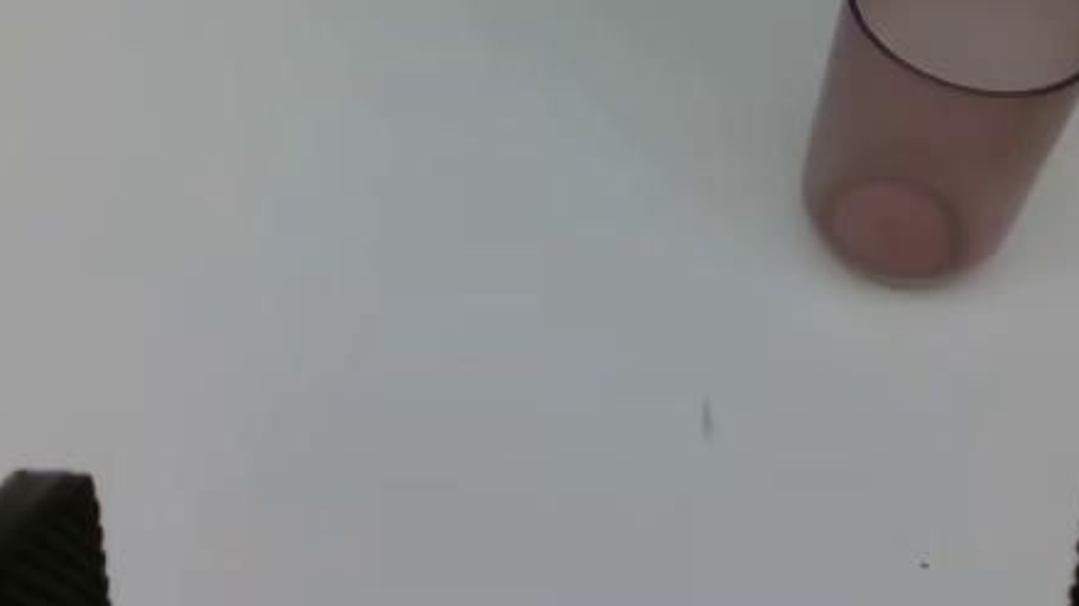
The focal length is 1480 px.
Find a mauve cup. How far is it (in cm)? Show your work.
Location: (969, 40)
Opposite edges: (834, 42), (1043, 156)
Size in pixels = √((1043 − 834)² + (156 − 42)²) = 238 px
True size ≈ 6.3 cm
Depth = focal length × true size ÷ size in pixels = 1480 × 6.3 ÷ 238 = 39.2 cm
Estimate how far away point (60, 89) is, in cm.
48.0
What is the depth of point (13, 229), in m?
0.443
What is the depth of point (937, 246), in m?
0.426
